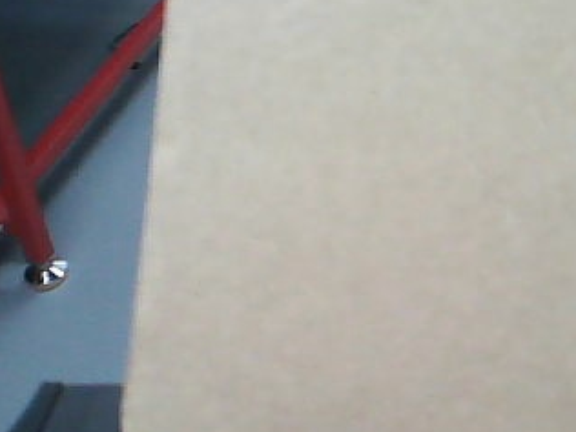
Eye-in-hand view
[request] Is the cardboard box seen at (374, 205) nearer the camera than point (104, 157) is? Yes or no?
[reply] yes
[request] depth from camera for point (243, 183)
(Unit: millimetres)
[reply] About 90 mm from the camera.
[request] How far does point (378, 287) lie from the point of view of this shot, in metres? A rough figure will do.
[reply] The camera is 0.09 m from point (378, 287).
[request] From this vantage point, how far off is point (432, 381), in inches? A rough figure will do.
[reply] Point (432, 381) sits about 3 in away.
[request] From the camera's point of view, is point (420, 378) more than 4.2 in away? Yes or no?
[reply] no
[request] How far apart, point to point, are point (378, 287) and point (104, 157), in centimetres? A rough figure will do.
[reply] 200 cm or so.
